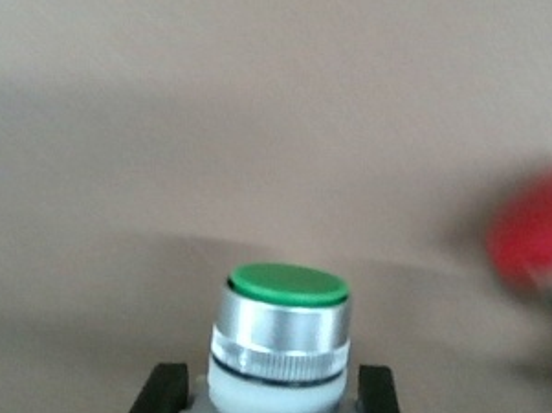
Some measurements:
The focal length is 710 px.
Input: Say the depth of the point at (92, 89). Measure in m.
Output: approximately 0.191 m
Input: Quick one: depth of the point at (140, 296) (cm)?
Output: approximately 19.7 cm
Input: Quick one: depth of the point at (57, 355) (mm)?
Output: approximately 201 mm
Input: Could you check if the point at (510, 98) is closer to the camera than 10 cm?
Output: no
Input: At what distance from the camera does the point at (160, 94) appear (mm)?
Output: approximately 189 mm
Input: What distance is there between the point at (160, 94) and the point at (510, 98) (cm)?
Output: approximately 9.3 cm
